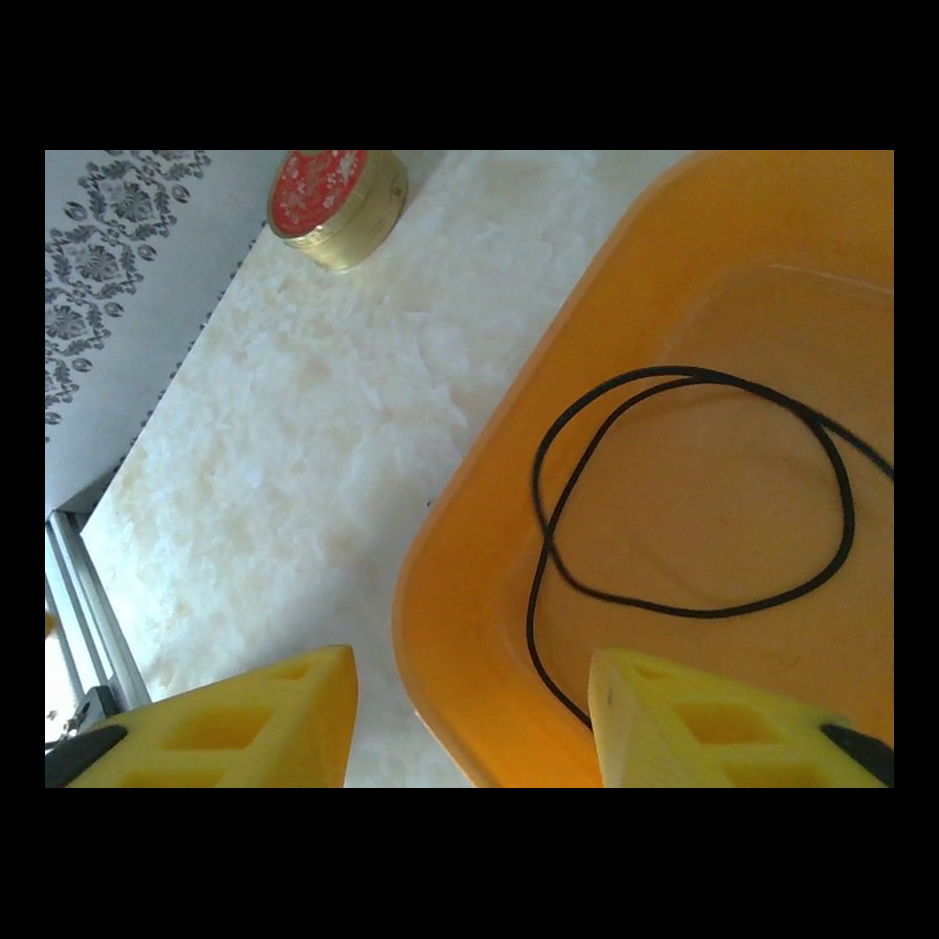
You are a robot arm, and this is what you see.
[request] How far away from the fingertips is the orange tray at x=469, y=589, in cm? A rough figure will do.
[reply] 14
